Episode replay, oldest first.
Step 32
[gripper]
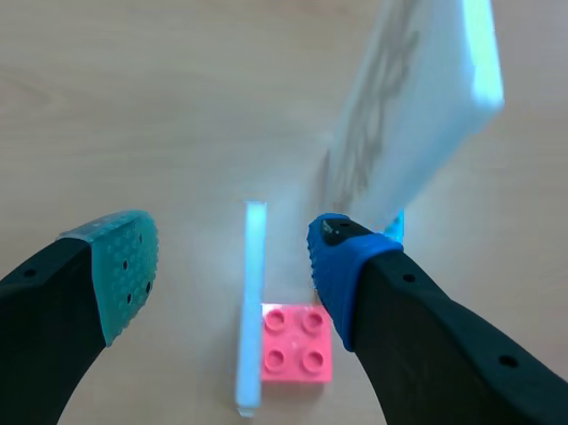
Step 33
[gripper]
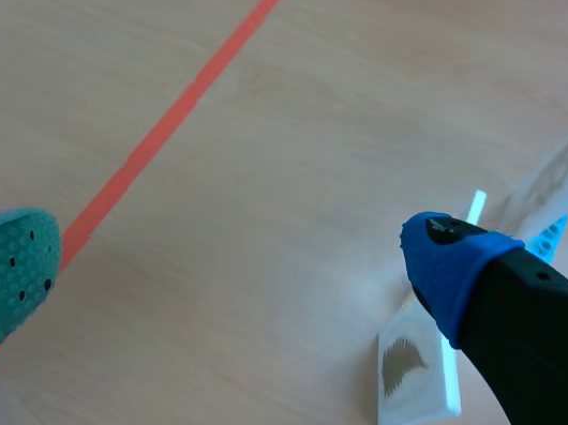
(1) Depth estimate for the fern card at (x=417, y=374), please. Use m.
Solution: 0.207 m
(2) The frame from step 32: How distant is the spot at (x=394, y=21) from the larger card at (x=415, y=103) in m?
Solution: 0.042 m
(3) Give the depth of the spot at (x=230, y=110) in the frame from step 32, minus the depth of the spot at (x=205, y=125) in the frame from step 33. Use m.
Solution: -0.130 m
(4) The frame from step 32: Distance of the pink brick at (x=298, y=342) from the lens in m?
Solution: 0.183 m
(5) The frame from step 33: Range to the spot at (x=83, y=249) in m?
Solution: 0.328 m
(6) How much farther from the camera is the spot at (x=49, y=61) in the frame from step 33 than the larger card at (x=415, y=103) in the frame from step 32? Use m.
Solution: 0.329 m
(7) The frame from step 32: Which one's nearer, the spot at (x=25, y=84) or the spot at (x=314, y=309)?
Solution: the spot at (x=314, y=309)
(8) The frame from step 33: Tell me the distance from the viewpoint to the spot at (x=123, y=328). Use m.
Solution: 0.299 m
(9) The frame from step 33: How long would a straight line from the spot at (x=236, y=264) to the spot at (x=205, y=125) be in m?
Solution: 0.144 m
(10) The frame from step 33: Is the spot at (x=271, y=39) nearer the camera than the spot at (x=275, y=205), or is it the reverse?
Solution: the spot at (x=275, y=205)
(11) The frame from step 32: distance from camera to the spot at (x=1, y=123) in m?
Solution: 0.238 m
